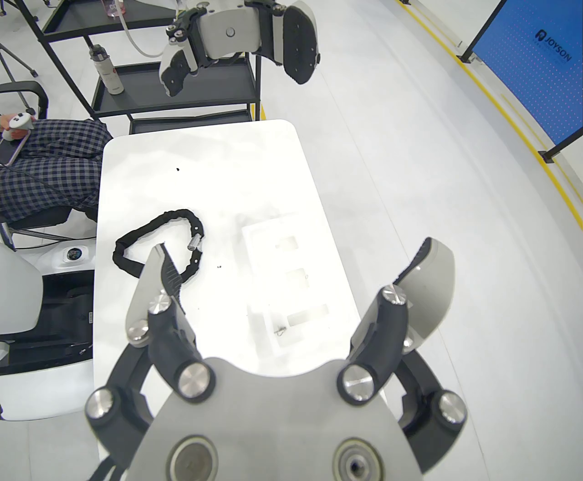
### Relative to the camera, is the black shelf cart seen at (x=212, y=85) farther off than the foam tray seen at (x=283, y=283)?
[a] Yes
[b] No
[a] Yes

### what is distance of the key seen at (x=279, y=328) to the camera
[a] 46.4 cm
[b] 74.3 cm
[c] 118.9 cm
[a] 46.4 cm

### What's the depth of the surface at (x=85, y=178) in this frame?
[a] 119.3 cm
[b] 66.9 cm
[b] 66.9 cm

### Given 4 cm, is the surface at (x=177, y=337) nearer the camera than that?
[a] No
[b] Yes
[a] No

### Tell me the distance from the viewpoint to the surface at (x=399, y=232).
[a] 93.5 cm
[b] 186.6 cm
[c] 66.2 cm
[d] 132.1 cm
[d] 132.1 cm

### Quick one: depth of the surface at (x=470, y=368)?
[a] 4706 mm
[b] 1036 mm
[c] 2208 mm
[b] 1036 mm

